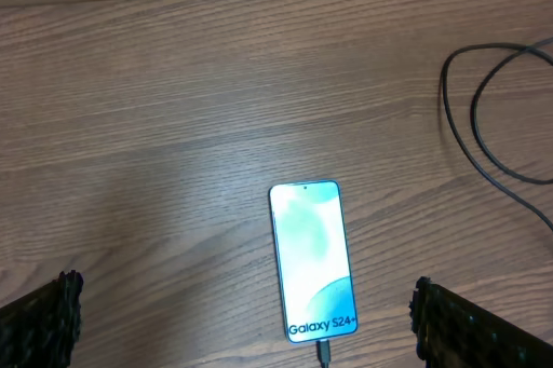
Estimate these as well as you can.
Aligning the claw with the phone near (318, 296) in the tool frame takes 6.9 cm right and 19.3 cm down.
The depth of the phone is 35.3 cm.
